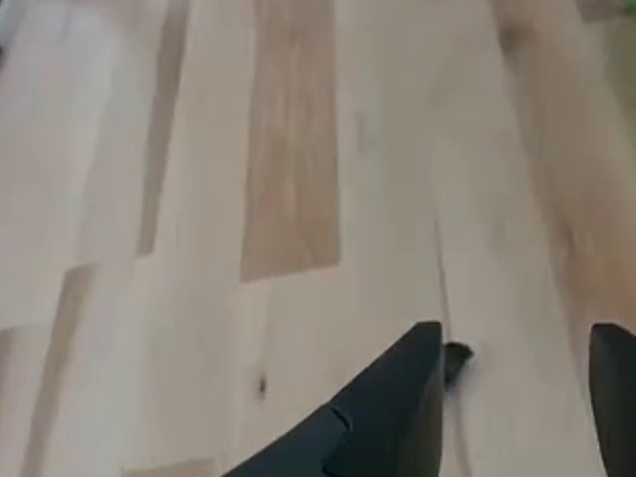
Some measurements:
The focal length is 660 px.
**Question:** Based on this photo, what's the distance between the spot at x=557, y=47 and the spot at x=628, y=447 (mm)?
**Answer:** 270 millimeters

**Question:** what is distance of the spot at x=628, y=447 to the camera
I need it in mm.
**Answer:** 80 millimeters

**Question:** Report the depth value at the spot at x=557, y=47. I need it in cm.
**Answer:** 30.9 centimeters

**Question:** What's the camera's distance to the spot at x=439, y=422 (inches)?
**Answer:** 3.7 inches

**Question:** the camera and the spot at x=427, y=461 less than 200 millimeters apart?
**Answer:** yep

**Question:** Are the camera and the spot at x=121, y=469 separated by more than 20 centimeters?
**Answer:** yep

